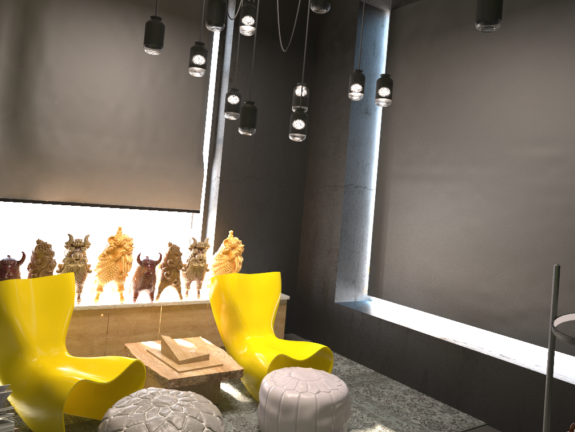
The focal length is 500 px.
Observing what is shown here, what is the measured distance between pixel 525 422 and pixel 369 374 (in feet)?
4.62

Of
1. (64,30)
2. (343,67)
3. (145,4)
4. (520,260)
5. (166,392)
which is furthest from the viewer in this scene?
(343,67)

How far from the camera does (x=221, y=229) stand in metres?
5.25

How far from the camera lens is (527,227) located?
13.3 ft

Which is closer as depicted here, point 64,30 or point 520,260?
point 520,260

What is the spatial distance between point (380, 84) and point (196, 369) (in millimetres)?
2394

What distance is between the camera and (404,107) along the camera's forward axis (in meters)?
5.19

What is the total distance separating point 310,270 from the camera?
18.6 ft

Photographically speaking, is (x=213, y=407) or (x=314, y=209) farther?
(x=314, y=209)

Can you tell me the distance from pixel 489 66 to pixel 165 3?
318 cm

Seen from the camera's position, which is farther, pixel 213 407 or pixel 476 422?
pixel 476 422

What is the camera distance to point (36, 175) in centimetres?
440

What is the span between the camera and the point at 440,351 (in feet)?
13.8

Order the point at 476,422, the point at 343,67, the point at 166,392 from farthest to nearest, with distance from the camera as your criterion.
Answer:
1. the point at 343,67
2. the point at 476,422
3. the point at 166,392

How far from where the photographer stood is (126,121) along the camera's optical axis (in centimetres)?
482

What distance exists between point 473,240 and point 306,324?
211 centimetres

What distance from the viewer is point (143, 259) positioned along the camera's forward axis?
439cm

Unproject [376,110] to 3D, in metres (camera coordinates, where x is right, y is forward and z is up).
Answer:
(0.98, 5.45, 1.16)

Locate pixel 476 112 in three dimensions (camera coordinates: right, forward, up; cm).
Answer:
(170, 448, 93)

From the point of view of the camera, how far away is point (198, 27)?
5.15m

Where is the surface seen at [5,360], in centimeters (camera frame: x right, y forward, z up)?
(-173, 315, -88)

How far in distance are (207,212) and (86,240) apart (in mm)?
1532

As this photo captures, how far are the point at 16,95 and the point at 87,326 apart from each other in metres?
2.06
